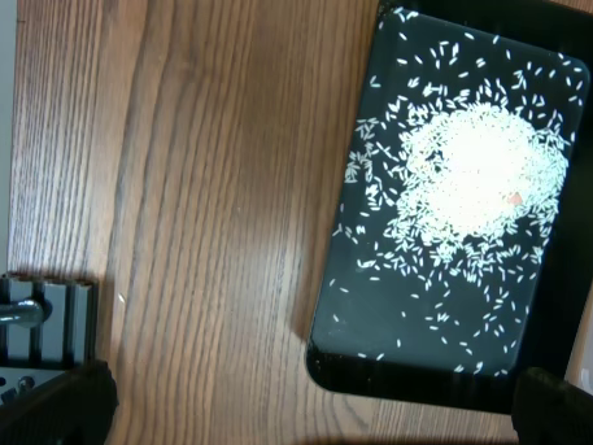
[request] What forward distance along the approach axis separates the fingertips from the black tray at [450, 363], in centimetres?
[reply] Roughly 17.7 cm ahead of the tips.
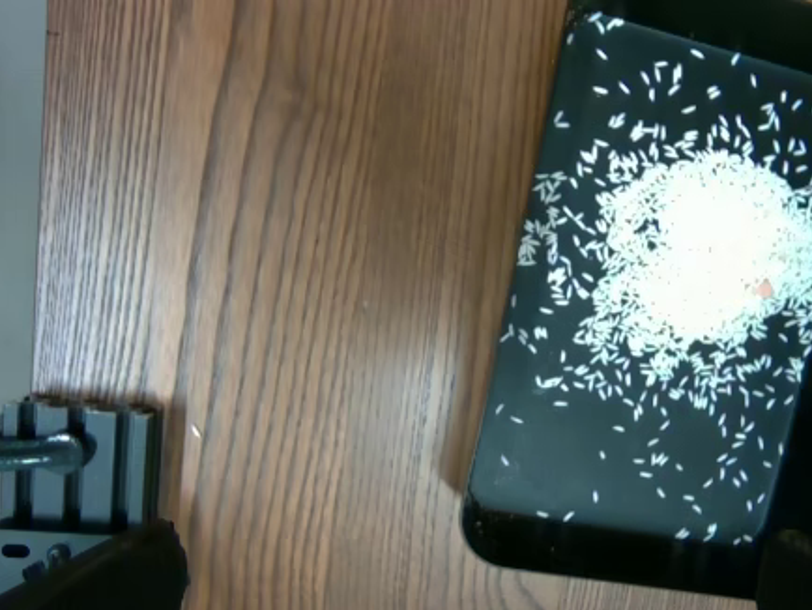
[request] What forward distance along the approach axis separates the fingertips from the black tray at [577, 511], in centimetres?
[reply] Roughly 17.4 cm ahead of the tips.
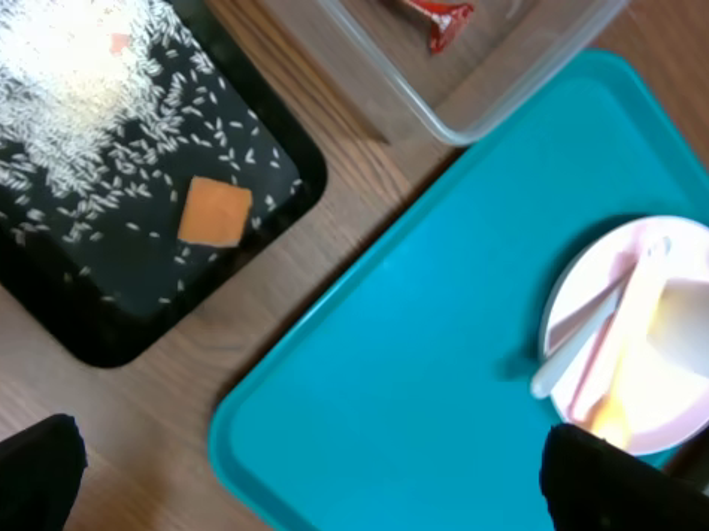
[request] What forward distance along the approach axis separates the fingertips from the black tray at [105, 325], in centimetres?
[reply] Roughly 19.3 cm ahead of the tips.
